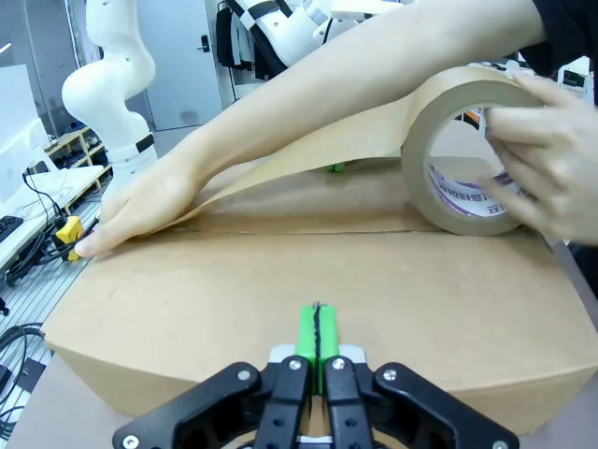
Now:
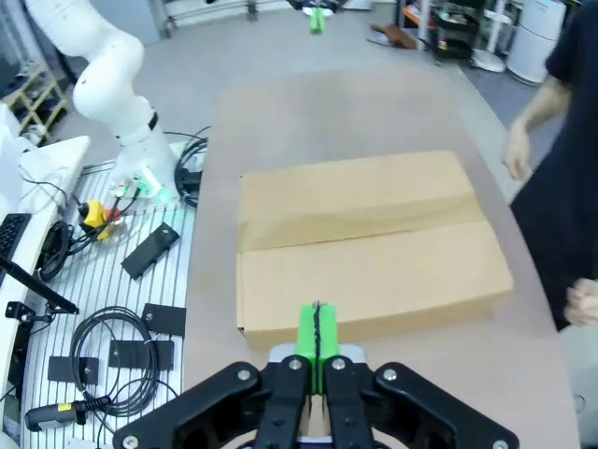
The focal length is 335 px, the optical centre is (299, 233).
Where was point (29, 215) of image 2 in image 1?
[21, 220]
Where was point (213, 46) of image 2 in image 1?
hidden
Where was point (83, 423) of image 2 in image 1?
out of view
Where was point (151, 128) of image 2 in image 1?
[141, 149]
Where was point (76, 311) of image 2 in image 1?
[4, 311]
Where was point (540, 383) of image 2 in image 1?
out of view
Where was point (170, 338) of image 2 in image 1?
hidden
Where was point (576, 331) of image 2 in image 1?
out of view
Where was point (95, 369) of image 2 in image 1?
[4, 379]
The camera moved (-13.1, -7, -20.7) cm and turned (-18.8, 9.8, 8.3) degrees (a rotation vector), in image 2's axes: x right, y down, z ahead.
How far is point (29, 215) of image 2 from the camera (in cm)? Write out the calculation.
Same point in image 1: (21, 220)
Lens distortion: too large to triangulate
Estimated depth ≈ 75.7 cm
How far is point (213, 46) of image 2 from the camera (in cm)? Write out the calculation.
Same point in image 1: hidden, so can't triangulate
Estimated depth ≈ 290.8 cm
